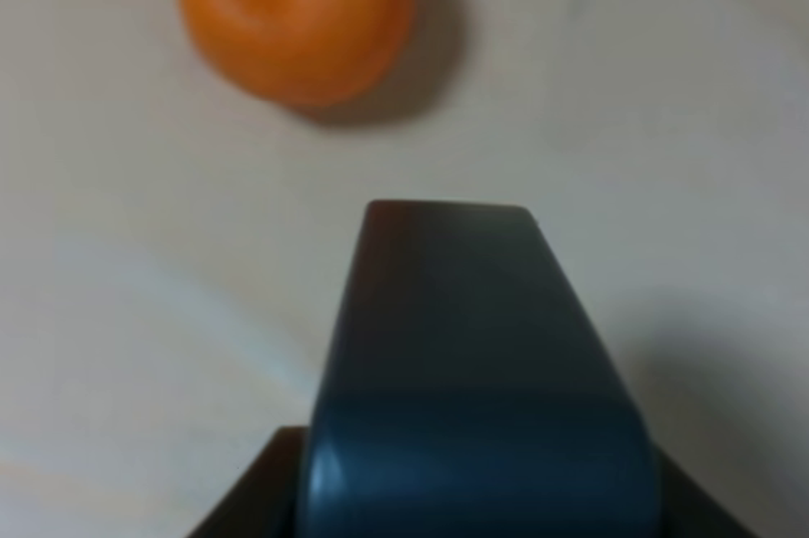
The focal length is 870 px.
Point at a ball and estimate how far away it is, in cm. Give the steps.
Position in the image: (298, 7)
Endpoints: (182, 13), (413, 13)
Apparent span = 413 - 182 = 231 px
Physical span ≈ 7.1 cm
Distance = focal length · physical span / apparent span = 870 · 7.1 / 231 = 26.7 cm
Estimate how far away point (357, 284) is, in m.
0.122
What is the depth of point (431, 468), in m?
0.083
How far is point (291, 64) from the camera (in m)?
0.264
